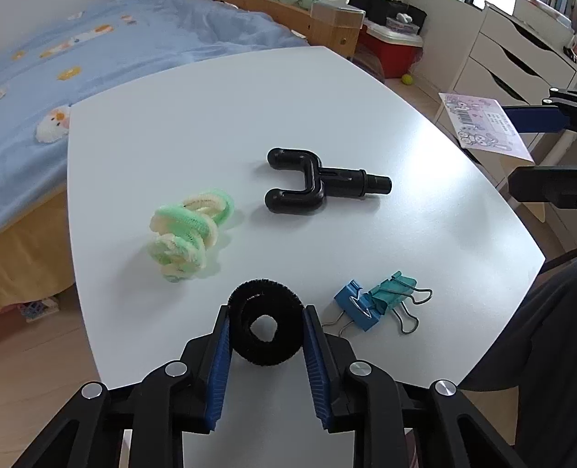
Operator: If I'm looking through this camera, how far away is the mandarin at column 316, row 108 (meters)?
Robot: Mandarin not found
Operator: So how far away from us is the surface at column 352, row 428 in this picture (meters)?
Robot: About 0.063 metres
